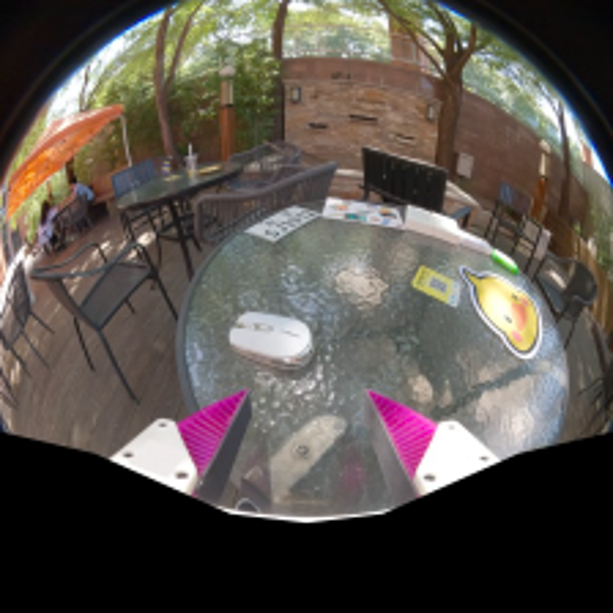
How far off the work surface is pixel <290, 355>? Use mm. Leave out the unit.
21

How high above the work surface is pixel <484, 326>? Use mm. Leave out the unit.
0

